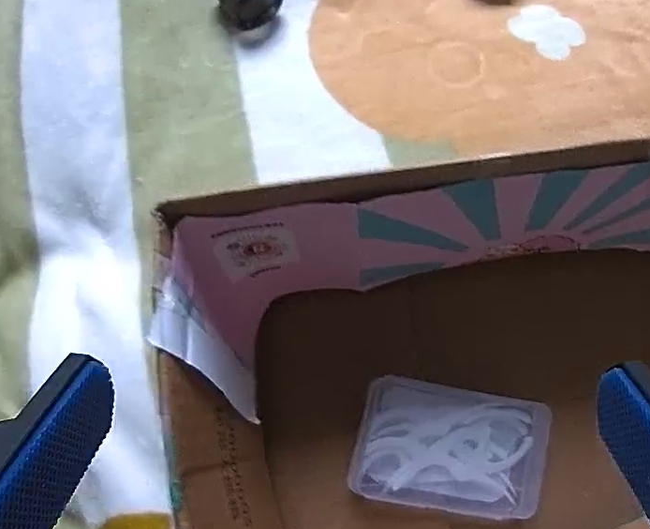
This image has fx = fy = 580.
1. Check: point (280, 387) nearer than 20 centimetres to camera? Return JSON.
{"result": false}
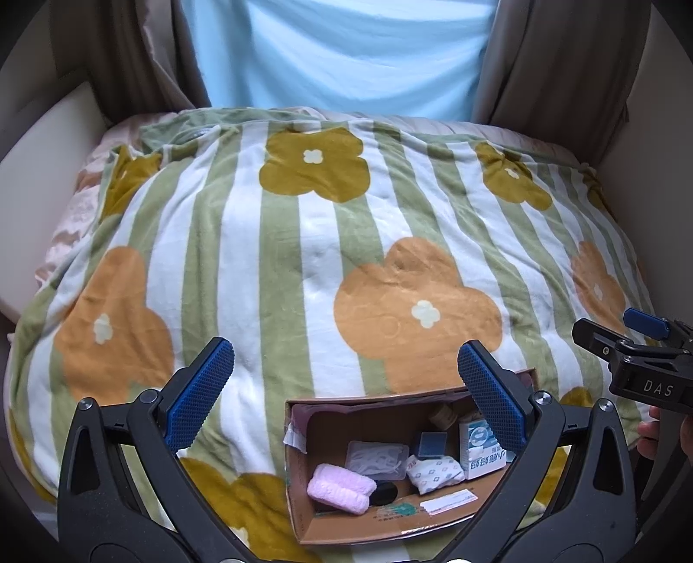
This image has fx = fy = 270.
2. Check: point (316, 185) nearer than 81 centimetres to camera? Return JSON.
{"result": true}
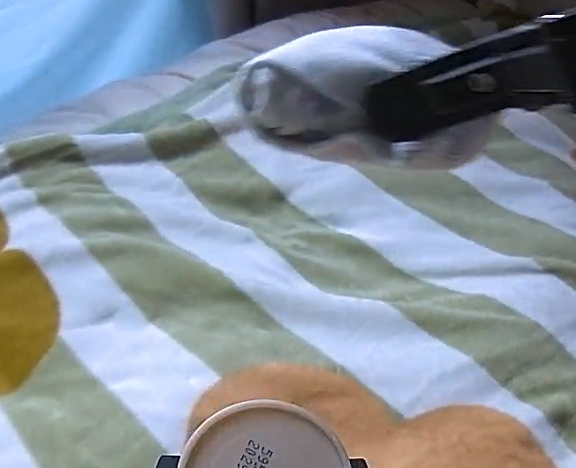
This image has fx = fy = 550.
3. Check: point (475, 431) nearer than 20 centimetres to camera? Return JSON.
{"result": false}
